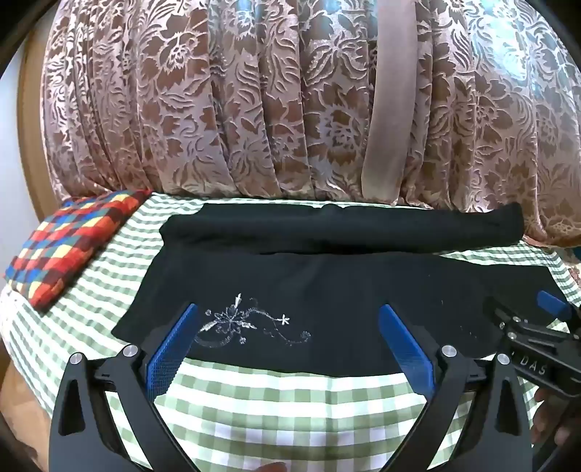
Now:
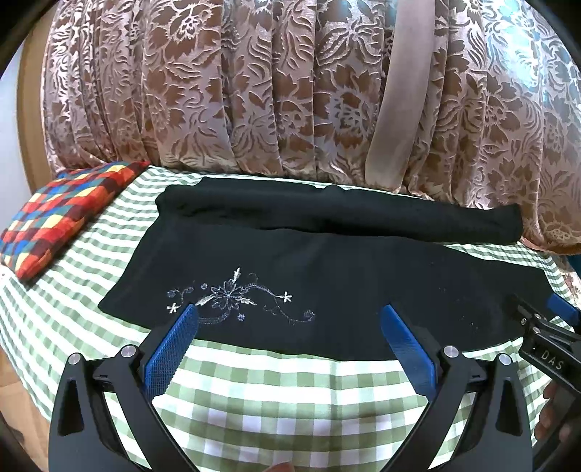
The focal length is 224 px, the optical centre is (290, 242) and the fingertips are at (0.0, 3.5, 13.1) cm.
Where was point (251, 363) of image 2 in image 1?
[253, 382]
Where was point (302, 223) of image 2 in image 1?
[300, 245]
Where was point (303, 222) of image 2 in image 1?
[300, 245]
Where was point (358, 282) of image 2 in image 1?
[354, 300]
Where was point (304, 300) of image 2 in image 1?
[302, 322]
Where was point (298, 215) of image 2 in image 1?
[296, 237]
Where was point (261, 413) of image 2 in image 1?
[262, 426]
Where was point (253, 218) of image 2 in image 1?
[252, 244]
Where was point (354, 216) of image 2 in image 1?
[351, 234]
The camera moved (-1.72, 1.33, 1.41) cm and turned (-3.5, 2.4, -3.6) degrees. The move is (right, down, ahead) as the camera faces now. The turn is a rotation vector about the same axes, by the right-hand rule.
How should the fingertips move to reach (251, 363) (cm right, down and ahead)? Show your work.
Same point in image 1: (253, 382)
Lens distortion: too large to triangulate
Depth by eye ≈ 17.5 cm
Right of the camera ≈ -3.5 cm
Down from the camera ≈ 10.6 cm
From the fingertips = (right, down, depth) - fingertips = (-3.5, 10.6, 17.5) - (0.0, 3.5, 13.1) = (-3.5, 7.1, 4.4) cm
If I closed now, would that point be between the fingertips? no
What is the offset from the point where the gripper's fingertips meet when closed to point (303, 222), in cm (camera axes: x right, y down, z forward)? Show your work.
Same point in image 1: (300, 245)
Lens distortion: small
Without the rotation = (300, 245) rotated by (3.5, -2.4, 3.6) degrees = (291, 232)
Shift in x = 291 - 303 = -12 px
Pixels from centre = 291 - 290 = 1 px
Depth = (focal length × move right - pixels from centre × move ahead) / shift = (224 × (-1.72) - 1 × 1.41) / (-12) = (-385.28 - 1.41) / (-12) = -386.69 / (-12) = 32.2 cm
Right of the camera = (x - centre x) × depth / focal length = (303 - 290) × 32.2 / 224 = 1.9 cm
Down from the camera = (y - centre y) × depth / focal length = (222 - 242) × 32.2 / 224 = -2.9 cm
From the fingertips = (right, down, depth) - fingertips = (1.9, -2.9, 32.2) - (0.0, 3.5, 13.1) = (1.9, -6.4, 19.1) cm
If I closed now, would that point be between the fingertips? no
